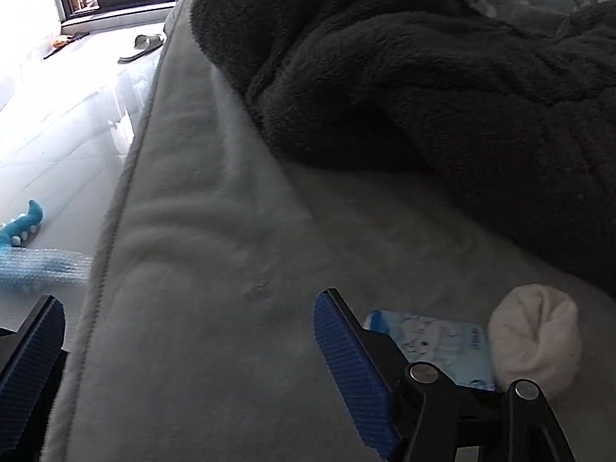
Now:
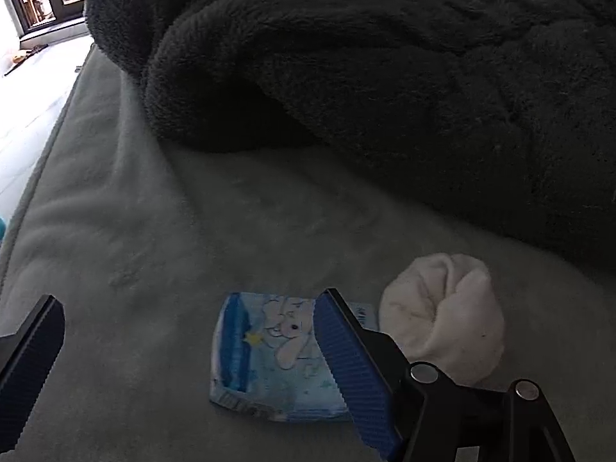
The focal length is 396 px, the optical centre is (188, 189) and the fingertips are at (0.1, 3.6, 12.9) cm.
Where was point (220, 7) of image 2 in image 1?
[365, 32]
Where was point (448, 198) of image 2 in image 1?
[534, 236]
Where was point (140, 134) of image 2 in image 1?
[253, 142]
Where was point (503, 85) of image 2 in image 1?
[583, 140]
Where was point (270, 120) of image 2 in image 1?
[382, 145]
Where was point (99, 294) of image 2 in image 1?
[232, 304]
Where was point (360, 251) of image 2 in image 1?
[463, 276]
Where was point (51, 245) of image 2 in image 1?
[167, 249]
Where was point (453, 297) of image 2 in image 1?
[551, 323]
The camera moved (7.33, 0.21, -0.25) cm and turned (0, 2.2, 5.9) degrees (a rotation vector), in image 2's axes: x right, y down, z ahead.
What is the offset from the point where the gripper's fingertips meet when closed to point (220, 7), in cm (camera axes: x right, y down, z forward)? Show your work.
Match in image 1: (365, 32)
Lens distortion: too large to triangulate
Estimated depth ≈ 22.4 cm
Right of the camera ≈ 2.0 cm
Down from the camera ≈ -11.2 cm
From the fingertips = (right, down, depth) - fingertips = (2.0, -11.2, 22.4) - (0.1, 3.6, 12.9) = (1.9, -14.8, 9.5) cm
Would the fingertips close on that exact spot? no
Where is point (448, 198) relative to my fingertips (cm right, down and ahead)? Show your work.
Match in image 1: (534, 236)
Lens distortion: too large to triangulate
Estimated depth ≈ 20.2 cm
Right of the camera ≈ 15.8 cm
Down from the camera ≈ 0.6 cm
From the fingertips = (right, down, depth) - fingertips = (15.8, 0.6, 20.2) - (0.1, 3.6, 12.9) = (15.7, -3.0, 7.3) cm
Would the fingertips close on that exact spot? no
